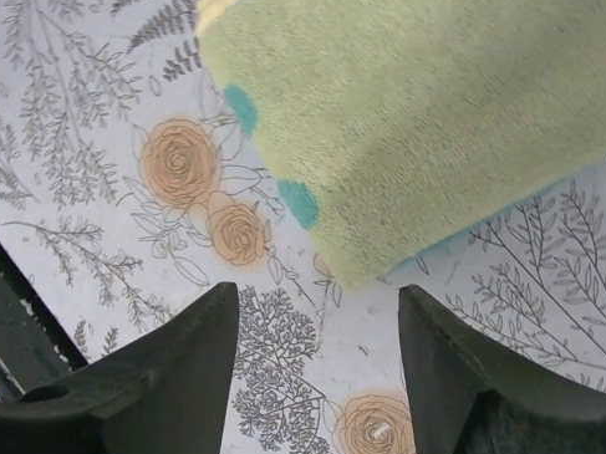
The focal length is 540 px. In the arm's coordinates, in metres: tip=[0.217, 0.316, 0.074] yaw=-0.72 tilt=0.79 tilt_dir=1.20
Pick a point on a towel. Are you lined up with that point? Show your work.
Towel: at (444, 59)
Going straight down, the gripper lands at: (370, 253)
Offset right in the image: about 0.027 m
Offset up in the image: about 0.069 m
Image right, in the arm's axes = (cos(yaw), sin(yaw)) = (cos(-0.72), sin(-0.72)) = (0.752, -0.659)
Image up, in the arm's axes = (-sin(yaw), cos(yaw)) = (0.659, 0.752)
Move = offset right * image right + offset up * image up = 0.027 * (0.752, -0.659) + 0.069 * (0.659, 0.752) = (0.066, 0.034) m
Target = tip + move = (0.217, 0.316) + (0.066, 0.034) = (0.283, 0.350) m
Length of the move = sqrt(0.066^2 + 0.034^2) = 0.074 m
Lined up (within 0.02 m)? 0.074 >= 0.02, so no
